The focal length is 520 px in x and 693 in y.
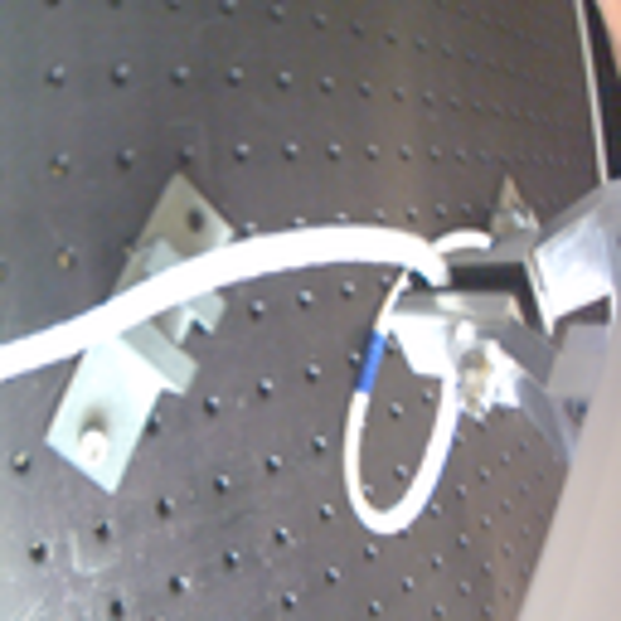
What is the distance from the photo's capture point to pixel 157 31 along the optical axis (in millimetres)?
189

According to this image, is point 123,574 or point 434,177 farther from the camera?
point 434,177

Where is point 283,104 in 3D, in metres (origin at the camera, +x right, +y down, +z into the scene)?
(-0.011, -0.071, 0.225)

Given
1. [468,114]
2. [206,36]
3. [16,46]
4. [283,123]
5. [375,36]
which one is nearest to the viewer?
[16,46]

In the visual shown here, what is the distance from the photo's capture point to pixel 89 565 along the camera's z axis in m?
0.17

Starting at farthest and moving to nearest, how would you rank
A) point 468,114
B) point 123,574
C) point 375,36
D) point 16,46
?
point 468,114
point 375,36
point 123,574
point 16,46

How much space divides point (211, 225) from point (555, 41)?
35.4 cm

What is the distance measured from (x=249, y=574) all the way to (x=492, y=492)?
182 mm

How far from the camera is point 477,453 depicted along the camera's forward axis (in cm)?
30.7

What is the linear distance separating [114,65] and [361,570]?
0.21 meters

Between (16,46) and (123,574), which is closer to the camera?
(16,46)

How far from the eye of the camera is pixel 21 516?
157 mm

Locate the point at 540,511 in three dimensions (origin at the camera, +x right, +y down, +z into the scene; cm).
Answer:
(17.9, 11.3, 35.9)

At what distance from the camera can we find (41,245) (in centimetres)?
16.3

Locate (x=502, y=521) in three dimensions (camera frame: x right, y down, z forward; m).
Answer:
(0.133, 0.106, 0.325)

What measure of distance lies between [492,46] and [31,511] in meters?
0.34

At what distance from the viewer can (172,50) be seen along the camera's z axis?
0.19 meters

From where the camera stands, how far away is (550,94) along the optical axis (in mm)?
381

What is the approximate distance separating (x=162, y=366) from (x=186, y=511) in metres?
0.06

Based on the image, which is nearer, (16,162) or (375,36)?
(16,162)

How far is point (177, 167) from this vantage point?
0.20 metres

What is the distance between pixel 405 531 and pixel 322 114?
16.7cm

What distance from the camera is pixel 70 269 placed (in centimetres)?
17.0
